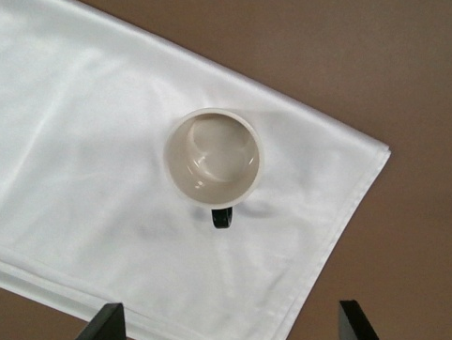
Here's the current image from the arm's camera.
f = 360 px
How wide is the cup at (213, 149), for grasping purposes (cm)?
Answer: 11.5 centimeters
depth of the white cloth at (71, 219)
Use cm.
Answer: 44.4 centimeters
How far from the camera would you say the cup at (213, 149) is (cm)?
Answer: 42.2 centimeters
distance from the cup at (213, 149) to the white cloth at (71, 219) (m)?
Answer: 0.197 meters
